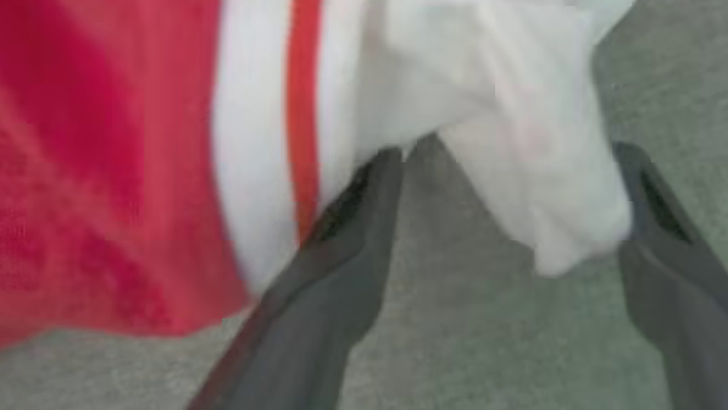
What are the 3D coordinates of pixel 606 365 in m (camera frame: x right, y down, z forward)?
(0.047, 0.032, 0.114)

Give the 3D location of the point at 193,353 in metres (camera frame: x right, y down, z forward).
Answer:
(-0.034, 0.030, 0.136)

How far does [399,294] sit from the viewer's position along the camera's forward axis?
12.3 cm

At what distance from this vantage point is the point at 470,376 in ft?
0.399

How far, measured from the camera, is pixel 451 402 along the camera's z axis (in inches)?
4.85

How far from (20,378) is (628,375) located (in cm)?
12.9

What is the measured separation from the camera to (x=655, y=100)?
0.345 ft

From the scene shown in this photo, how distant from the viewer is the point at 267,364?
0.075 metres

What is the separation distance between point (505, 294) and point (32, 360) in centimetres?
10.3

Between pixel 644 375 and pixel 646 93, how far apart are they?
0.055 meters

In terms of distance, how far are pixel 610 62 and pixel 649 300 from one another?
0.162 feet

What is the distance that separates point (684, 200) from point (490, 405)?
0.183 feet

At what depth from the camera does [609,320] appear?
0.369 ft

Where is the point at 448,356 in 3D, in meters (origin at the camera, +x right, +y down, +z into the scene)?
(0.017, 0.030, 0.122)

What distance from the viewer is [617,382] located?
0.113 metres

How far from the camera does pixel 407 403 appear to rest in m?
0.126

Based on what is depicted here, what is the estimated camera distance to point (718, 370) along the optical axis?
0.065 metres
